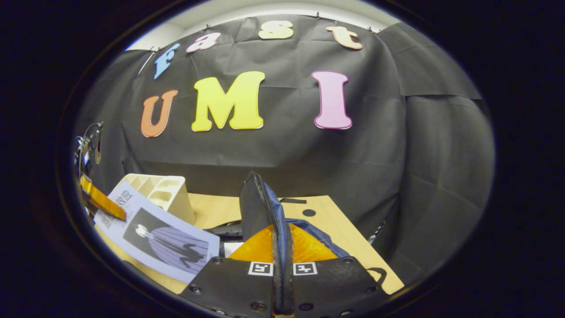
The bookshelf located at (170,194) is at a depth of 35.4 centimetres.
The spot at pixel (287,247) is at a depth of 9.5 centimetres.
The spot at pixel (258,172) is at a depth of 63.6 centimetres.
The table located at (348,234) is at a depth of 43.1 centimetres.
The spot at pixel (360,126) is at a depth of 54.8 centimetres.
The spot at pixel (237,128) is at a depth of 58.9 centimetres.
